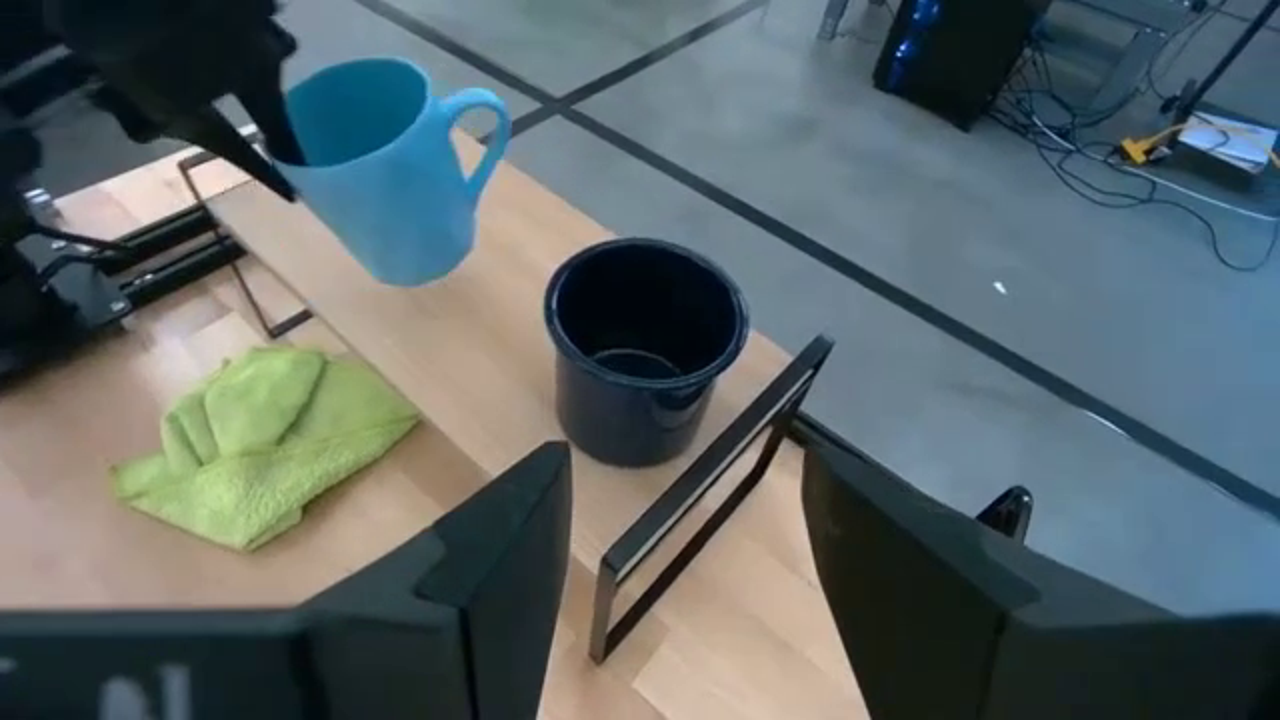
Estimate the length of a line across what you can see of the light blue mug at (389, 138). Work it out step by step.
Actual span ≈ 10.3 cm
Opposite edges: (350, 251), (416, 65)
Span in the image = √((416 - 350)² + (251 - 65)²) = 197 px
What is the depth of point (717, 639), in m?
0.454
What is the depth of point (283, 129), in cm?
29.6
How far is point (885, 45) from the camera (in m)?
2.730
